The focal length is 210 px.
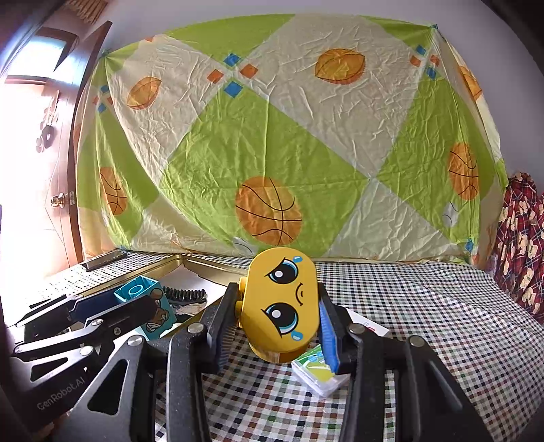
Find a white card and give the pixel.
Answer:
(367, 325)

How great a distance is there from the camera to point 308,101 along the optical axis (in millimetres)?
405

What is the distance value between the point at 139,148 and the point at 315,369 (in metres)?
0.64

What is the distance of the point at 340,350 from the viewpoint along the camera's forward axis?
0.223 ft

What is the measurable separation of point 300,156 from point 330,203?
4.87 inches

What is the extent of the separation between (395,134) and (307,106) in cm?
21.8

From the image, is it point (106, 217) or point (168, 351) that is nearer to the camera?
point (168, 351)

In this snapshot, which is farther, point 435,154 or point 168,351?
point 435,154

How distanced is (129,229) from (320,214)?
0.56 metres

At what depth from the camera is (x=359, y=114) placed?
397 mm

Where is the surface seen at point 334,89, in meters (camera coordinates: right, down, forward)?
(0.140, -0.339, 0.390)

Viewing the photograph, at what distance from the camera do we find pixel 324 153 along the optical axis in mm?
428

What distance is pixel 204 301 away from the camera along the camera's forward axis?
27.0 cm

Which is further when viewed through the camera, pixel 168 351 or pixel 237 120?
pixel 237 120

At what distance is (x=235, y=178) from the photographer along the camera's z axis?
1.521ft

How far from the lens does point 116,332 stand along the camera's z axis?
0.274 ft

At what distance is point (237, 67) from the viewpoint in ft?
1.31

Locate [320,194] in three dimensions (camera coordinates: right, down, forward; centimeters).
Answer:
(10.3, -8.7, 44.9)
